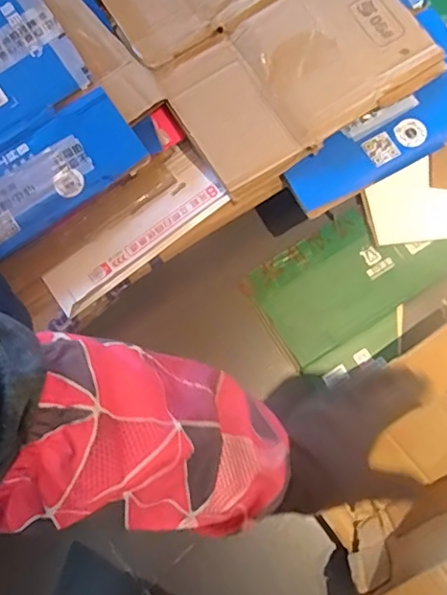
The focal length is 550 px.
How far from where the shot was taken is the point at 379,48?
572mm

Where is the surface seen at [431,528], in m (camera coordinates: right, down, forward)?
(0.184, 0.205, 0.524)

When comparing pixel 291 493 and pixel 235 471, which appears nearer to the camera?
pixel 235 471

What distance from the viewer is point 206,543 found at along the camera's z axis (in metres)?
0.579

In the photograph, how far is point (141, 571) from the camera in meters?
0.565

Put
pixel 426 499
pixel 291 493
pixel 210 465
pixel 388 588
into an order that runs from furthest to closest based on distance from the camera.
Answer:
pixel 426 499, pixel 388 588, pixel 291 493, pixel 210 465

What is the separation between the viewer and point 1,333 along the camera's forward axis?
26.7 cm

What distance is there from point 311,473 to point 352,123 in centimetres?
34.9

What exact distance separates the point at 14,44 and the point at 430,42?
0.436 m

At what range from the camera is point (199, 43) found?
23.12 inches

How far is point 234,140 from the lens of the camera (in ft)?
1.857

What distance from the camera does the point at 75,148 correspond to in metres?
0.530

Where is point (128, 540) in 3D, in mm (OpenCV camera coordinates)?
(-99, 248, 574)

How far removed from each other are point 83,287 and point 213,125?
0.710 ft

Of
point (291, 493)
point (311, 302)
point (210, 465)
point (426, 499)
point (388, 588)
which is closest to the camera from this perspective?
point (210, 465)

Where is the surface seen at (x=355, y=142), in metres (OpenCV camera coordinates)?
(0.135, -0.162, 0.577)

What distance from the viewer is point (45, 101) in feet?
1.768

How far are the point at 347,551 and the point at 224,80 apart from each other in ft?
1.597

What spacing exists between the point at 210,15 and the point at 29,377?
49.2cm

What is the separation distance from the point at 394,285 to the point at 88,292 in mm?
337

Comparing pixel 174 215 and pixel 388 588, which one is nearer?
pixel 388 588

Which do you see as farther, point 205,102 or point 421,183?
point 421,183

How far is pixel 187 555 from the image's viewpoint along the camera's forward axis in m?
0.575
